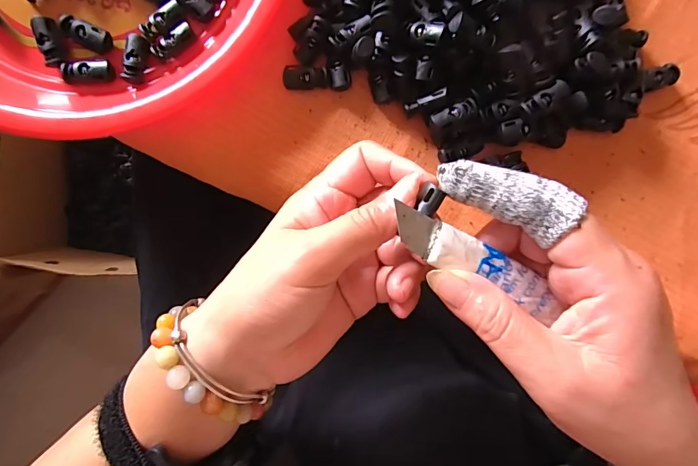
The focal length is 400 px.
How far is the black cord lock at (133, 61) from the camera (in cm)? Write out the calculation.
Edges: (140, 34), (130, 82)
Actual size: about 2.9 cm
Size in the image = sqrt((140 - 130)^2 + (82 - 34)^2) = 49 px
Depth = focal length * actual size / size in the image = 400 * 2.9 / 49 = 23.7 cm
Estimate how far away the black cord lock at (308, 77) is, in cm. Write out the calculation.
Edges: (282, 77), (327, 77)
Actual size: about 2.8 cm
Size in the image = 327 - 282 = 45 px
Depth = focal length * actual size / size in the image = 400 * 2.8 / 45 = 24.9 cm
